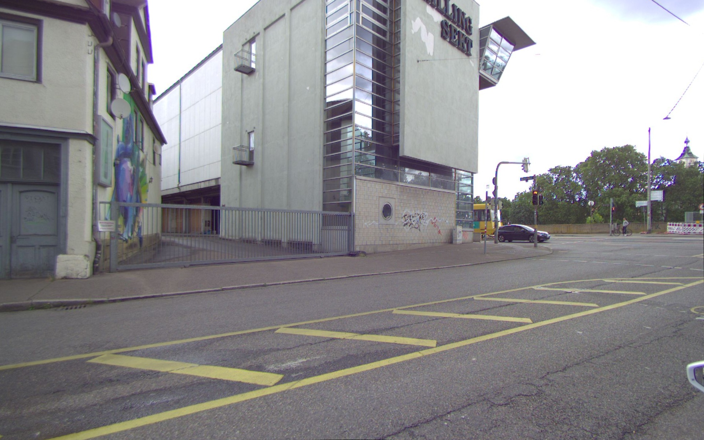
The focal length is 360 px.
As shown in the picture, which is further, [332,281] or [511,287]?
[332,281]

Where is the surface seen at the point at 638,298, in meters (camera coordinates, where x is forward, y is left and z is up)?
(6.95, -5.46, -1.41)

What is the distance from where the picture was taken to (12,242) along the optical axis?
9.07 metres

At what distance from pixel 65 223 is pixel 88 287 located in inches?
93.0

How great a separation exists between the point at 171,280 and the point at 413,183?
14.8m

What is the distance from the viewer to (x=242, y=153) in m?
25.2

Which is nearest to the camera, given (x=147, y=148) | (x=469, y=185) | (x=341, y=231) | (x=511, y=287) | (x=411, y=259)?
(x=511, y=287)

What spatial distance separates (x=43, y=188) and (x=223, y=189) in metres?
17.9

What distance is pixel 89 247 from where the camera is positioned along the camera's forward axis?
386 inches

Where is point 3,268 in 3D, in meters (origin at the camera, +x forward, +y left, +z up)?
(8.97, 8.73, -1.10)

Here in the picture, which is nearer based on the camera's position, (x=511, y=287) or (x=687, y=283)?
(x=511, y=287)

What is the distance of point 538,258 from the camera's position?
1429 centimetres

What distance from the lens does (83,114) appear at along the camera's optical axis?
31.2 feet

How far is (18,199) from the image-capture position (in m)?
9.13

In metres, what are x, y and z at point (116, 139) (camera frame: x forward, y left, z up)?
(12.99, 8.56, 2.88)

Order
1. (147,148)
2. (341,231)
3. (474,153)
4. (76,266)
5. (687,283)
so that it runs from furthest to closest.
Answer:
(474,153), (147,148), (341,231), (76,266), (687,283)

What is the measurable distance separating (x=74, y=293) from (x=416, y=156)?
52.3 feet

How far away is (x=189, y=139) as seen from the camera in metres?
36.1

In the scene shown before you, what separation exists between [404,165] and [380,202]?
2.96 metres

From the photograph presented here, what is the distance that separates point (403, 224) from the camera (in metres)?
20.4

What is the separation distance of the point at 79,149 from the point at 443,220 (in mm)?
19133

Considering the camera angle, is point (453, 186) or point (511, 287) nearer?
point (511, 287)

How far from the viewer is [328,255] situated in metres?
15.9
